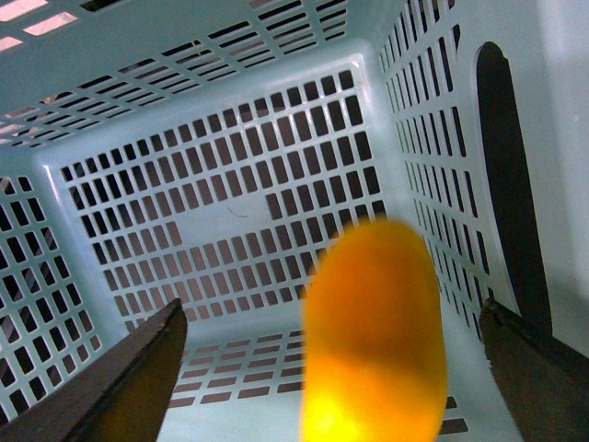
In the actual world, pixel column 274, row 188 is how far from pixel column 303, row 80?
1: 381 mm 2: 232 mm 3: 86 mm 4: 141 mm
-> 3
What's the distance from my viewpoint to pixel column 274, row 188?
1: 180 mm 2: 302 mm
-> 2
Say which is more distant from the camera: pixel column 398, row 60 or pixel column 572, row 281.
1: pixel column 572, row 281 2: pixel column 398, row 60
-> 2
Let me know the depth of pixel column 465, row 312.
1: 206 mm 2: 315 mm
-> 1
